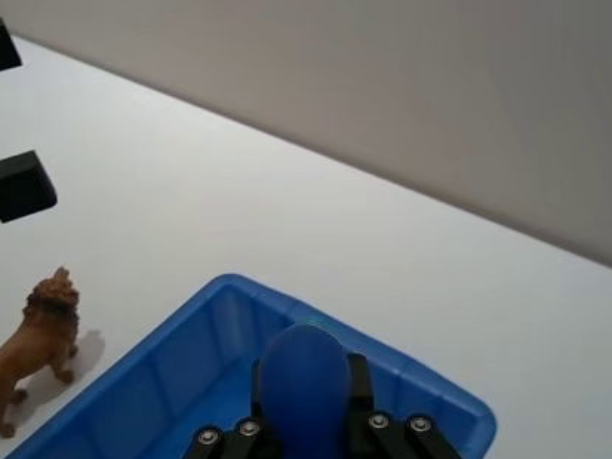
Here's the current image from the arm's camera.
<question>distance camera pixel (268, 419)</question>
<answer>149 millimeters</answer>
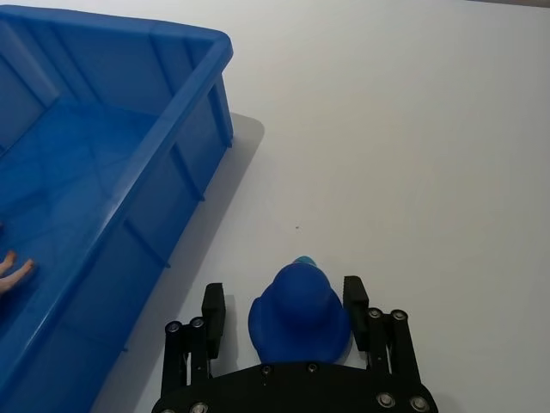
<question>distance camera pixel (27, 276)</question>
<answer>196 millimeters</answer>
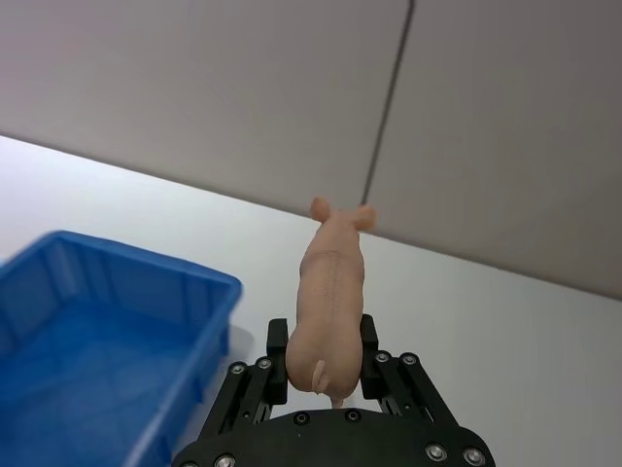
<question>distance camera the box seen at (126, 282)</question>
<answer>336 millimeters</answer>
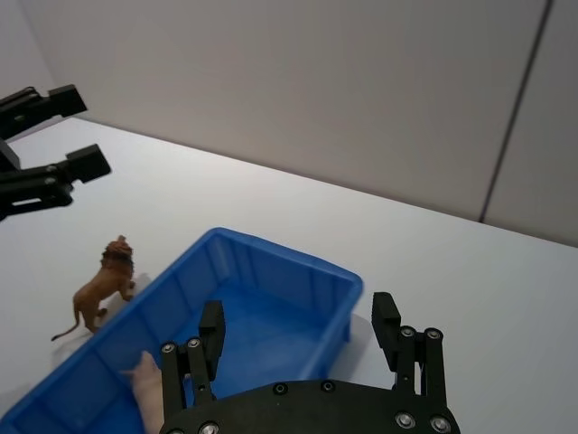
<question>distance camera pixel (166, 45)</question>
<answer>599 millimeters</answer>
